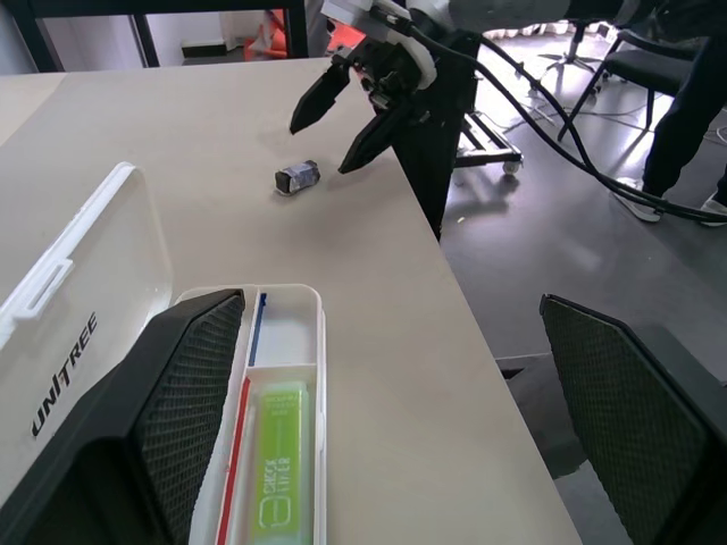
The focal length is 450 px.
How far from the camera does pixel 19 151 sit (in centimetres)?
45.0

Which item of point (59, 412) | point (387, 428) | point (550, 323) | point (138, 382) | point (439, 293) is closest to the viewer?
point (138, 382)

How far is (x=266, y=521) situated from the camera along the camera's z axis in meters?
0.176

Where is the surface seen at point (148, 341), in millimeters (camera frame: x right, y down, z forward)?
(-34, 11, 70)

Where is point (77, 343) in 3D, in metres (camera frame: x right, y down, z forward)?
(-0.111, 0.027, 0.173)

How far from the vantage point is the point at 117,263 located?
0.200m

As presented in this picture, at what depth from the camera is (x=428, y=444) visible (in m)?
0.215

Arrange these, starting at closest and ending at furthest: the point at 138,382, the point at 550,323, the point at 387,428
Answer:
the point at 138,382 → the point at 550,323 → the point at 387,428

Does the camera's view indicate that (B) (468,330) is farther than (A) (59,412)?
Yes

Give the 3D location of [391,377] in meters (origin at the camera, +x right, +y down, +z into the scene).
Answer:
(0.016, 0.056, 0.243)

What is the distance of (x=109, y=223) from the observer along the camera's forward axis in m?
0.186

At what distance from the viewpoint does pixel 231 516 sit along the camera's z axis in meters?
0.188

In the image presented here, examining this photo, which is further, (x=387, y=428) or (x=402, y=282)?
(x=402, y=282)

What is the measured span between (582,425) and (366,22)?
0.317 m

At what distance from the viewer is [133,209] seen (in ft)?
0.687

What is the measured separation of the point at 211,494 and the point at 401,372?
0.359ft

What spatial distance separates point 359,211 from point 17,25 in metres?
1.430

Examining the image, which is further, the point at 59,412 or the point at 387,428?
the point at 387,428

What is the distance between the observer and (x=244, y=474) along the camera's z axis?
20.1 centimetres

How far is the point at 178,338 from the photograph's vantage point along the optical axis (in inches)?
2.76

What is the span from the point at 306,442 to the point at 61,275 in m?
0.123

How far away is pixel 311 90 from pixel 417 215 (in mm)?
157
